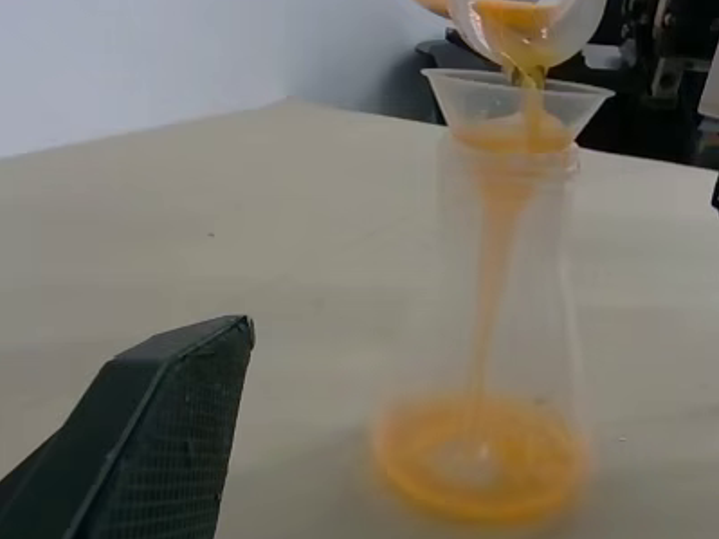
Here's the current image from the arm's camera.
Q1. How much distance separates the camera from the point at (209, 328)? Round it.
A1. ~4 inches.

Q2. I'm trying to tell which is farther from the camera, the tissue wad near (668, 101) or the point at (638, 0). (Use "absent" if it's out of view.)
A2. absent

